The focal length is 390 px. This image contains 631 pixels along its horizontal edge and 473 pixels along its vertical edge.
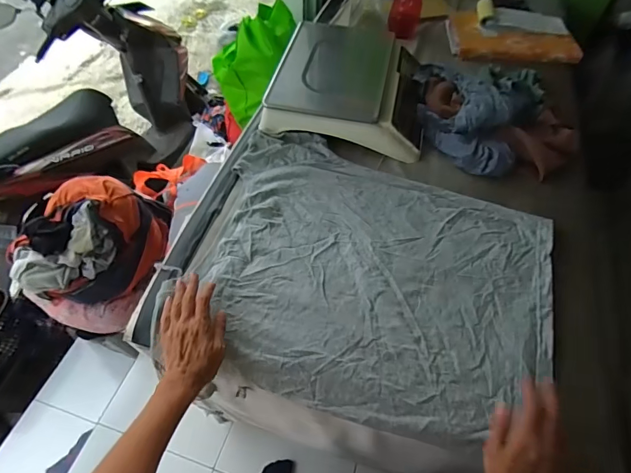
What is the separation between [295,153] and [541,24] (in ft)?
2.643

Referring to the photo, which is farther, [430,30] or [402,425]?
[430,30]

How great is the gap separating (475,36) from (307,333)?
0.916m

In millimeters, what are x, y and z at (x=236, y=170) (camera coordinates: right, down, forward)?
(-152, -126, 751)

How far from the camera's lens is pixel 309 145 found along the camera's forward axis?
782 millimetres

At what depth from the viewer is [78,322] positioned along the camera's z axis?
1239mm

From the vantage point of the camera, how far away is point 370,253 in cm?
64.9

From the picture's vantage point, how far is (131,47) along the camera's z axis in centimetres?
204.2

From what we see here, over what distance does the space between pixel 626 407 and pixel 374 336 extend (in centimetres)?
102.1

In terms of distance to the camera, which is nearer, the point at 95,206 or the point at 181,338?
the point at 181,338

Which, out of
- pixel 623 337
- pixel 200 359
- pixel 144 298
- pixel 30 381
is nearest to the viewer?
pixel 200 359

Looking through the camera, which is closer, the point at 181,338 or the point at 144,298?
the point at 181,338

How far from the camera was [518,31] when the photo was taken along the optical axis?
101.6cm

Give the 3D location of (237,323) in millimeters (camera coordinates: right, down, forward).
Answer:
(-115, 129, 582)

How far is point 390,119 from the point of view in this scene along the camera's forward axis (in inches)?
29.57

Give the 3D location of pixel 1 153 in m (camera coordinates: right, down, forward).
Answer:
(-1.207, -0.318, 1.506)

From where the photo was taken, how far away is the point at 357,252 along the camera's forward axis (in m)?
0.653

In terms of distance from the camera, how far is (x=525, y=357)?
1.810 ft

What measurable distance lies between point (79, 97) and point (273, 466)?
1834mm

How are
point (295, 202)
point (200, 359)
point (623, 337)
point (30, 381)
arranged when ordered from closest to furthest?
point (200, 359) < point (295, 202) < point (623, 337) < point (30, 381)

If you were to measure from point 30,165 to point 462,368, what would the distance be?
1735mm

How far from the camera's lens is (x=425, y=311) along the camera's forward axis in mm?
597

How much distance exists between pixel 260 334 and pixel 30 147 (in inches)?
60.52
